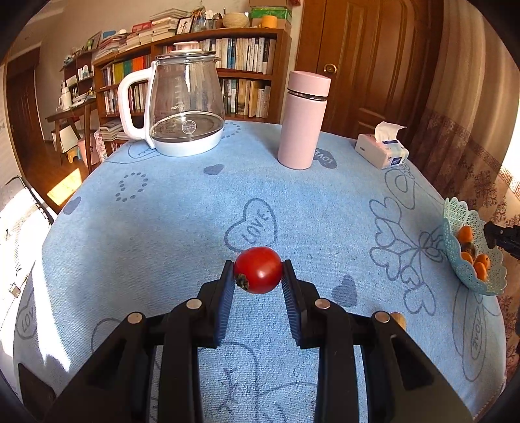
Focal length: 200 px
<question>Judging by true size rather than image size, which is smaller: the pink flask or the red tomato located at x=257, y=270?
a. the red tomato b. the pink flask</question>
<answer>a. the red tomato</answer>
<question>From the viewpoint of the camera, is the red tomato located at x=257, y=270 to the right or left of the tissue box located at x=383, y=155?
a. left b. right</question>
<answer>a. left</answer>
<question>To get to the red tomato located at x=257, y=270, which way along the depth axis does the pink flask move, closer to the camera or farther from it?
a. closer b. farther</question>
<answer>a. closer</answer>
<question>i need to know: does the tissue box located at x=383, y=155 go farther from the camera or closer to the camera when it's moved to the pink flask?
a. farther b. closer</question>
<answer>b. closer</answer>
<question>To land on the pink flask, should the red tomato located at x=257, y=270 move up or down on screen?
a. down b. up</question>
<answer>b. up</answer>
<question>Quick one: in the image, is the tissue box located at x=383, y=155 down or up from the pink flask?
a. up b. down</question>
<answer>b. down</answer>
